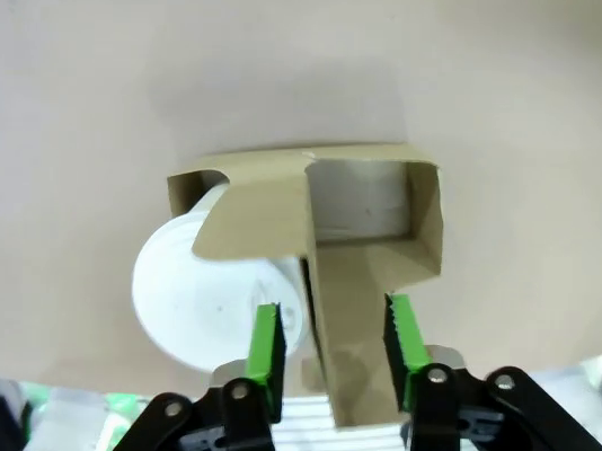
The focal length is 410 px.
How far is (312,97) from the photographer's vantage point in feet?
1.063

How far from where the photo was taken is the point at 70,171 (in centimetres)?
33.8

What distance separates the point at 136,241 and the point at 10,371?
284 millimetres

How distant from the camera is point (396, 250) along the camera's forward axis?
343 mm

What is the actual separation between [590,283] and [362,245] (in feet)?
0.924

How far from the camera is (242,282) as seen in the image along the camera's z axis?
16.7cm

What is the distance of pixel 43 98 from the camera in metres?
0.317

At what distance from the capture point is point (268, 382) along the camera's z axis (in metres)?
0.106

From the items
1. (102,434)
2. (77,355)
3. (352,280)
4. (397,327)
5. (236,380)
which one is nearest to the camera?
(236,380)

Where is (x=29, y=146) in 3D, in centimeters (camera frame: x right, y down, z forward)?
(-26.2, -7.7, 32.9)

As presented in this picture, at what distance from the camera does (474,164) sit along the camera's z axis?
341 millimetres

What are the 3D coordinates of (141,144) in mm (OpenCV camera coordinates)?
(-139, -70, 333)

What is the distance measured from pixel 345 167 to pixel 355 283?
10.4cm

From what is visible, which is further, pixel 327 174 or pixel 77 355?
pixel 77 355

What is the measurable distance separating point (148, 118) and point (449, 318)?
1.123ft

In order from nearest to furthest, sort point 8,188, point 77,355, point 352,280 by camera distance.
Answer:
point 352,280 → point 8,188 → point 77,355

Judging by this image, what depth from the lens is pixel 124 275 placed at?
0.369 meters

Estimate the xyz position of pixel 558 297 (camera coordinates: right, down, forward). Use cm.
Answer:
(28.5, 7.9, 38.6)

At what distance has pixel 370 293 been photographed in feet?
0.899

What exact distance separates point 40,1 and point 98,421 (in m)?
0.581

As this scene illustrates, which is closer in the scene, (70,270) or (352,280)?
(352,280)

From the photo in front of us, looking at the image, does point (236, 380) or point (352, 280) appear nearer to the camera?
point (236, 380)

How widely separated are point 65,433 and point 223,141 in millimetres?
485
